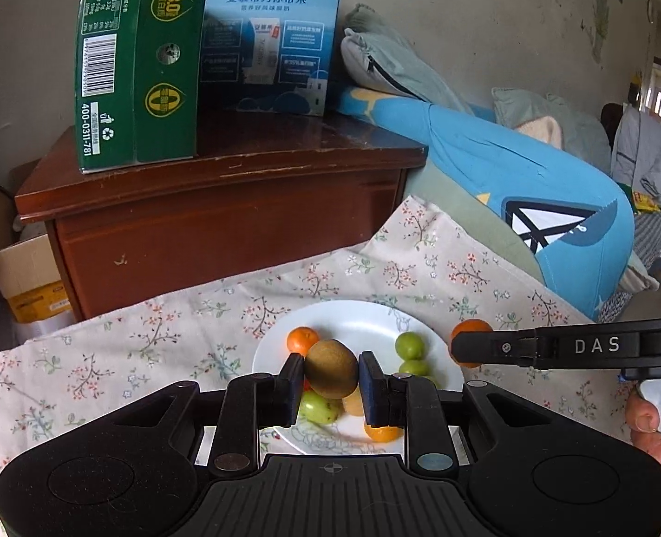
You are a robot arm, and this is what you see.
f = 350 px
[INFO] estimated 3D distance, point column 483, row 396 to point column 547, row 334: 3 inches
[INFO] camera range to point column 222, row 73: 19 inches
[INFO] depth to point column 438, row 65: 34 inches
